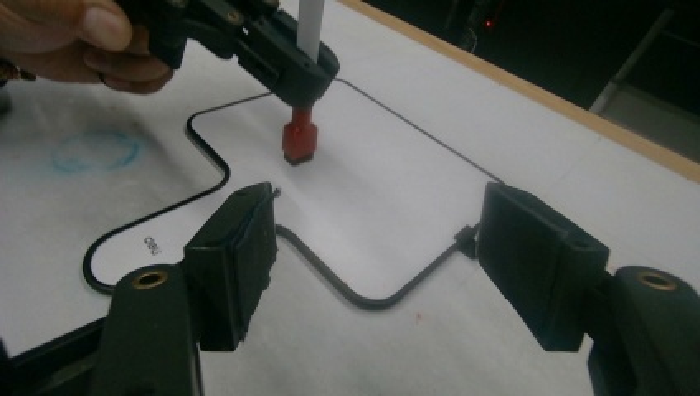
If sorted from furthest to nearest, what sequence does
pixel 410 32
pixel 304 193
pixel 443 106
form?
pixel 410 32, pixel 443 106, pixel 304 193

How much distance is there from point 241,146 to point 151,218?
83mm

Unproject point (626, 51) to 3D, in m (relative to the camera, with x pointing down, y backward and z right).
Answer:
(-0.555, -1.339, 1.048)

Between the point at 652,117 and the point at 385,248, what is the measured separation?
5.373 ft

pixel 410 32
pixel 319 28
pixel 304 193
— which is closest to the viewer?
pixel 319 28

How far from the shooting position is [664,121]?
1324mm

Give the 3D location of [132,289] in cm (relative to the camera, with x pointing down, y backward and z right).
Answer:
(1.7, -6.5, -3.9)

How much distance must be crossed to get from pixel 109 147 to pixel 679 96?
1721 mm

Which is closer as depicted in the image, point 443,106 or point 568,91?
point 443,106

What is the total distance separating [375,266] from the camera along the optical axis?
7.75 inches

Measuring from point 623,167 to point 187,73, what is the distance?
1.328 ft

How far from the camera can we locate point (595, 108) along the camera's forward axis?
4.798 ft

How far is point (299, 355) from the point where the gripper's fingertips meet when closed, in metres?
0.084

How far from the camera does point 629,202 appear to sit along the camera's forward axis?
0.287m

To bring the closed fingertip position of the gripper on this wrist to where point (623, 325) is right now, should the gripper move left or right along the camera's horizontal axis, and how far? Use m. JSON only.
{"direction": "right", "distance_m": 0.038}

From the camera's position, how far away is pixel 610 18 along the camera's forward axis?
4.467 feet

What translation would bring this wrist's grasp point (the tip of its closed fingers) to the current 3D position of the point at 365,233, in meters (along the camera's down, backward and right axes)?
(0.012, -0.100, 0.001)

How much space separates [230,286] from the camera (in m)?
0.072

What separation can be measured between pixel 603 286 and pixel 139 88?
23.5 centimetres

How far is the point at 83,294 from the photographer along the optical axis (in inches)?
6.47

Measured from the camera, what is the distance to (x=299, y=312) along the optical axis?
17.5 centimetres

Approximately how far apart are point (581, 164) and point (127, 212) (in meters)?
0.354

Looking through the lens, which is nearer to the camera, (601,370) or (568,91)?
(601,370)

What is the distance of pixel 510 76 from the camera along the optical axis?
0.482m

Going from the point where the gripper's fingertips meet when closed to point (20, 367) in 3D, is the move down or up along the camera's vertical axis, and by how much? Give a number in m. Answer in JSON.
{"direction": "down", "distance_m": 0.018}

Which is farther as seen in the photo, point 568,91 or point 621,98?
point 568,91

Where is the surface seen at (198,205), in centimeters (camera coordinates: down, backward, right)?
(0.4, -20.8, -8.7)
